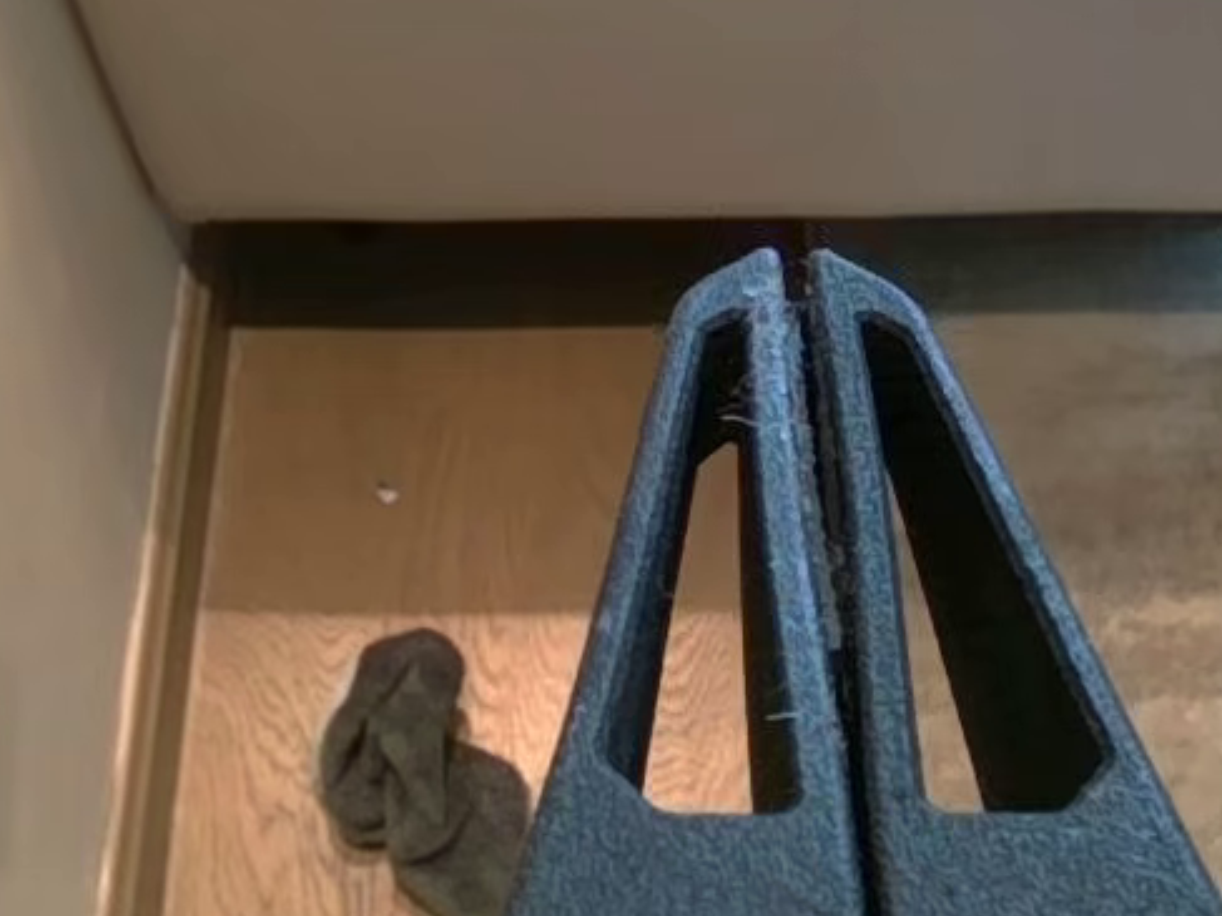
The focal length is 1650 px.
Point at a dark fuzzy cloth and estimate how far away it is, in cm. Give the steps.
Position in the image: (422, 796)
Opposite edges: (344, 837), (501, 758)
Apparent span = sqrt((501 - 344)^2 + (837 - 758)^2) = 176 px
Real span: about 10.1 cm
Depth = focal length * real span / apparent span = 1650 * 10.1 / 176 = 94.7 cm
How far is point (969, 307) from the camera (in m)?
1.134
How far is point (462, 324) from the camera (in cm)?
113.1
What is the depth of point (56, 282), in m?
0.798
